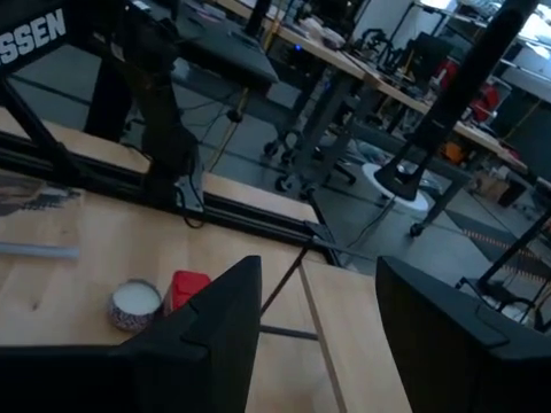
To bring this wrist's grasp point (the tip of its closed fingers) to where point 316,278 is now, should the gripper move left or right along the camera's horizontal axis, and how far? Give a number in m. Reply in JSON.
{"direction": "right", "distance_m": 0.038}

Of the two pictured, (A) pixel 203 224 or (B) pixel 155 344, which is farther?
(A) pixel 203 224

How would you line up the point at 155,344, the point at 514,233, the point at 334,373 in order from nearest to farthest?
1. the point at 155,344
2. the point at 334,373
3. the point at 514,233

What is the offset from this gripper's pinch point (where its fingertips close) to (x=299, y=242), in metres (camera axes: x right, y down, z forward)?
(0.037, 0.058, 0.687)

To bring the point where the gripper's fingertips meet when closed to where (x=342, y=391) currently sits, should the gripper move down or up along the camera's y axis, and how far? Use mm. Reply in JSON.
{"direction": "down", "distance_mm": 153}

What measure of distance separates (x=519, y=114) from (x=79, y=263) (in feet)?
19.462

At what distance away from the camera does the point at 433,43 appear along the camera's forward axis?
3.280 meters

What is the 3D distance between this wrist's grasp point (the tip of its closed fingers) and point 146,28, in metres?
0.334

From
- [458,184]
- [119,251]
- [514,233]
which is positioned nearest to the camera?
[119,251]

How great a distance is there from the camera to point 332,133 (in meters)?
2.908

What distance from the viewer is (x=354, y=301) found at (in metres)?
0.464

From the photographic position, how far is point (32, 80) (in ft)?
8.016

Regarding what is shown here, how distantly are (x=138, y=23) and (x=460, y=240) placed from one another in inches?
150.87

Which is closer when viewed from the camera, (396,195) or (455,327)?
(455,327)

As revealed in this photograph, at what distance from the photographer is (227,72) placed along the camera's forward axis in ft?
3.334

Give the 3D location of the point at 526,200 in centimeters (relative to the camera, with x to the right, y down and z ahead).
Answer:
(359.5, -9.0, 520.9)

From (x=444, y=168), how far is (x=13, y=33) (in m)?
3.097

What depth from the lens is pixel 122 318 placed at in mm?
442

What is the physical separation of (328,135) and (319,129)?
19.3 centimetres

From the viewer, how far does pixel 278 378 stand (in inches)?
19.84

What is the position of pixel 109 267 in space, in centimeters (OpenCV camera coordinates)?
(-23.1, 8.6, 52.3)

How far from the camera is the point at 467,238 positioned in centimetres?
374.0

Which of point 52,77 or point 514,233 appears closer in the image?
point 52,77

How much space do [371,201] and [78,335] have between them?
127.48 inches

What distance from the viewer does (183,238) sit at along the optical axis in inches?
25.51

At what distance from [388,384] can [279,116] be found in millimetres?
2941

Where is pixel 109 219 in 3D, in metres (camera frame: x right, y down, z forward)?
(-0.265, 0.021, 0.601)
